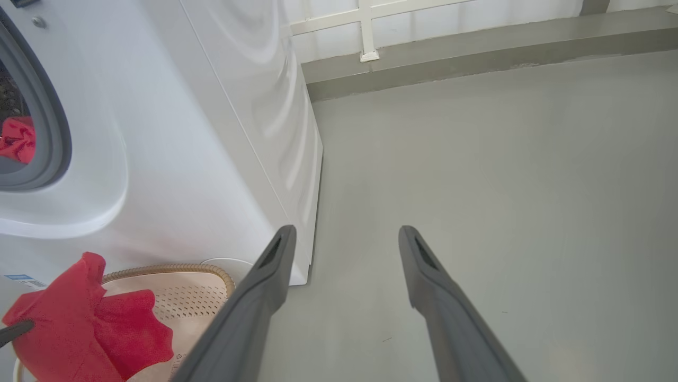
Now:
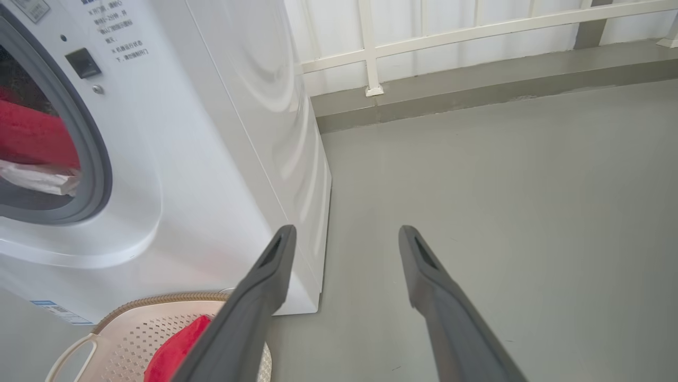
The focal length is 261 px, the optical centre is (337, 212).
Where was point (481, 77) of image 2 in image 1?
[482, 43]
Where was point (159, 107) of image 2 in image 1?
[107, 38]
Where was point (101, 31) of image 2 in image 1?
out of view
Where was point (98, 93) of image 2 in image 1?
[39, 27]
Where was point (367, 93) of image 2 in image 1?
[362, 58]
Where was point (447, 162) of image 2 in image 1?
[444, 132]
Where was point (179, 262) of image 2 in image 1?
[153, 231]
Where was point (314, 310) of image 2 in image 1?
[304, 281]
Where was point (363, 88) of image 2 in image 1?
[357, 53]
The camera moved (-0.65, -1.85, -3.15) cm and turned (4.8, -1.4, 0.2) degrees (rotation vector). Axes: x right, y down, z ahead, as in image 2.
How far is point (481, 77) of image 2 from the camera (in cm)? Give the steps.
Same point in image 1: (482, 43)
Lens distortion: small
With the camera's turn undone = (482, 43) rotated by (-4.8, 1.4, -0.2) degrees = (483, 70)
Parallax in y = 70 - 77 = -7 px, too small to triangulate
Depth ≈ 103.1 cm
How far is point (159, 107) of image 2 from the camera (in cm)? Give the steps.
Same point in image 1: (107, 38)
Lens distortion: too large to triangulate
Depth ≈ 22.8 cm
